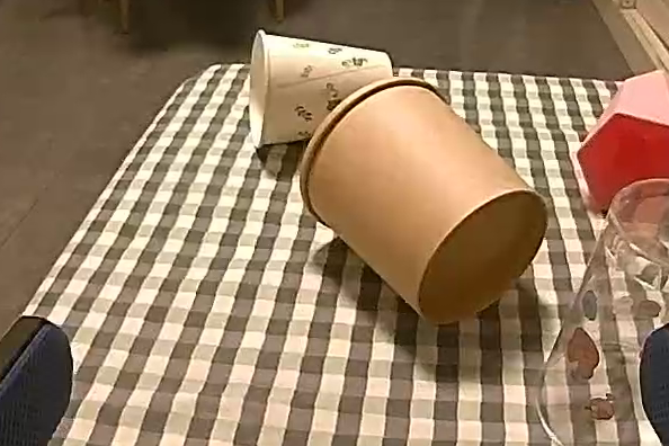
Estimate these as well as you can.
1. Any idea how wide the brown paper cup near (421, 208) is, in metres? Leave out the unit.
0.075
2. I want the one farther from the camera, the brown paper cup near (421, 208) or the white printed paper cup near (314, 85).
white printed paper cup
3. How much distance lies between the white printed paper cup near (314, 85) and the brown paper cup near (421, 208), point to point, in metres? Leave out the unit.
0.152
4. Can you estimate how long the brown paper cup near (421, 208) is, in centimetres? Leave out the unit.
11.6
